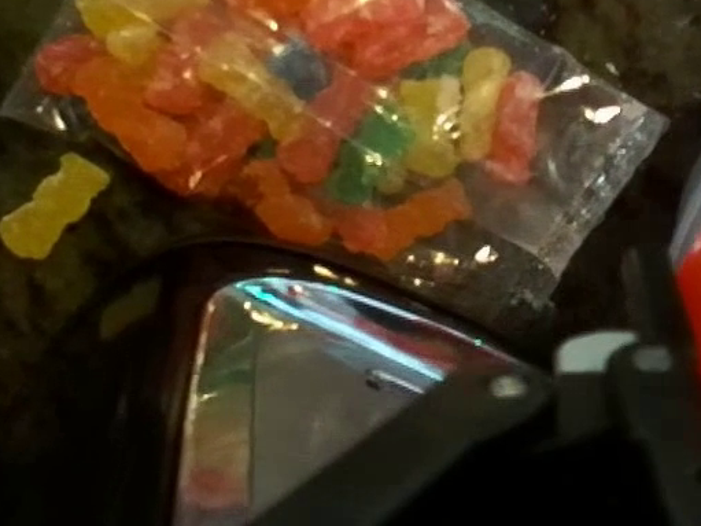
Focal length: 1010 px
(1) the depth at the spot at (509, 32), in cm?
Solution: The depth is 25.1 centimetres.
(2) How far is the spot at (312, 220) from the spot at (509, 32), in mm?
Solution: 69 millimetres or so.
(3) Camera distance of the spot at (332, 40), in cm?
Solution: It's about 24.1 centimetres away.
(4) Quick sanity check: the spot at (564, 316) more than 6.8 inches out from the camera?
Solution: yep
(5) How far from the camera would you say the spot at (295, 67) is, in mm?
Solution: 242 millimetres.
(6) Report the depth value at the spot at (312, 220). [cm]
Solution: Estimated at 25.6 centimetres.
